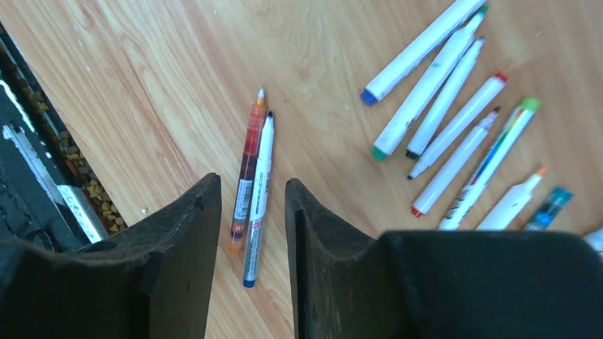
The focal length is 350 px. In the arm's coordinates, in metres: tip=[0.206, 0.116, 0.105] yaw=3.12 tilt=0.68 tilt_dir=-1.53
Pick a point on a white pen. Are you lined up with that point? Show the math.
White pen: pixel (263, 170)
Where the gripper would land if lowered vertically: (265, 143)
Gap right in the picture ~ -0.002 m
Gap up in the picture ~ -0.019 m
Picture right, in the arm's axes = (cos(yaw), sin(yaw)) = (cos(3.12), sin(3.12)) = (-1.000, 0.022)
Picture up, in the arm's axes = (-sin(yaw), cos(yaw)) = (-0.022, -1.000)
Move = gap right * picture right + gap up * picture up = -0.002 * (-1.000, 0.022) + (-0.019) * (-0.022, -1.000) = (0.002, 0.019) m
Goal = tip + move = (0.206, 0.116) + (0.002, 0.019) = (0.208, 0.135) m
Length of the move = sqrt(0.002**2 + 0.019**2) = 0.019 m
Lined up (within 0.02 m)? 0.019 < 0.02, so yes
